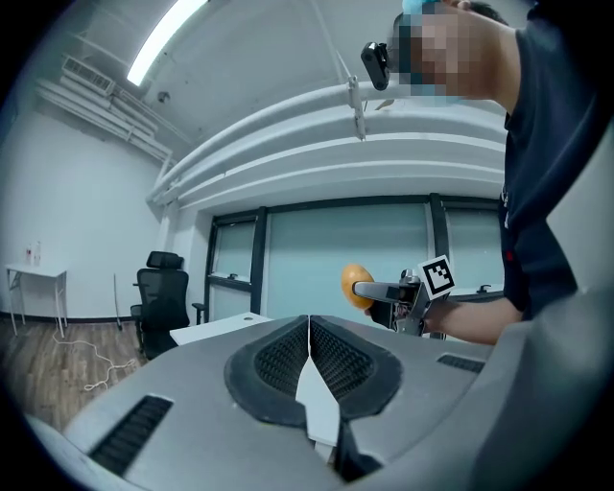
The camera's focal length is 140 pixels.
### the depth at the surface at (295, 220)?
It's roughly 1.53 m from the lens.

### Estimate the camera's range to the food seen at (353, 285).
I'd say 0.24 m.

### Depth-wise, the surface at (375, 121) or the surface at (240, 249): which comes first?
It's the surface at (375, 121).

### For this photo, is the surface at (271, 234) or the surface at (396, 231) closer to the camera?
That's the surface at (396, 231).

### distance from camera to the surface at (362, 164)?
It's roughly 1.00 m from the lens.

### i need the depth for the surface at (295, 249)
1.47 m from the camera.

